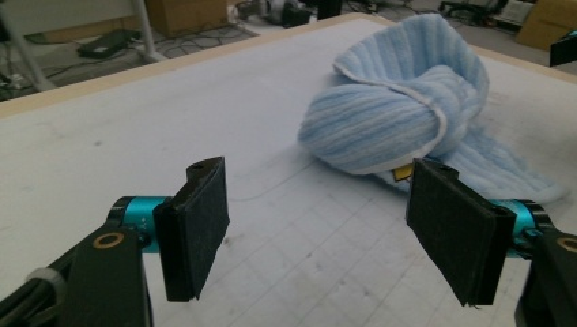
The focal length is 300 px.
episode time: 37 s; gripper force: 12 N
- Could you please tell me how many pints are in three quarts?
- There are six pints in three quarts.
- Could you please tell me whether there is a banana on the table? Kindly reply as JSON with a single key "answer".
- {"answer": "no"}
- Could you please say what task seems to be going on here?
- The gripper seems to be getting ready to handle the crumpled cloth on the table.
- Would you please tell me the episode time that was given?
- The episode time given is 37 s.
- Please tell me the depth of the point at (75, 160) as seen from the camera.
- 9.3 inches
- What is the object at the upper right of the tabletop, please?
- A light blue striped towel
